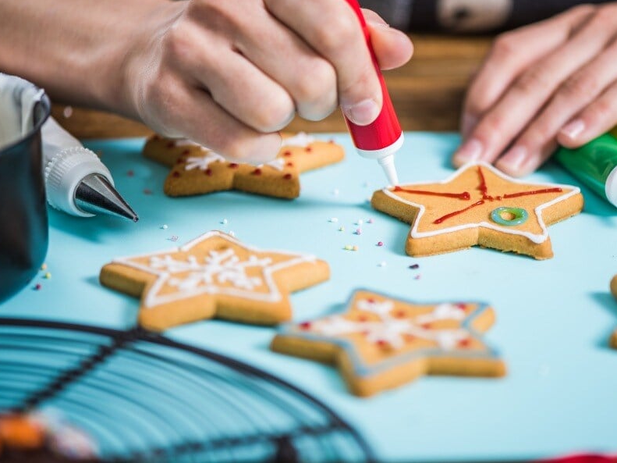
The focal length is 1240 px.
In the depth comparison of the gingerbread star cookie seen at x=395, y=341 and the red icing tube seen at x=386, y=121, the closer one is the gingerbread star cookie.
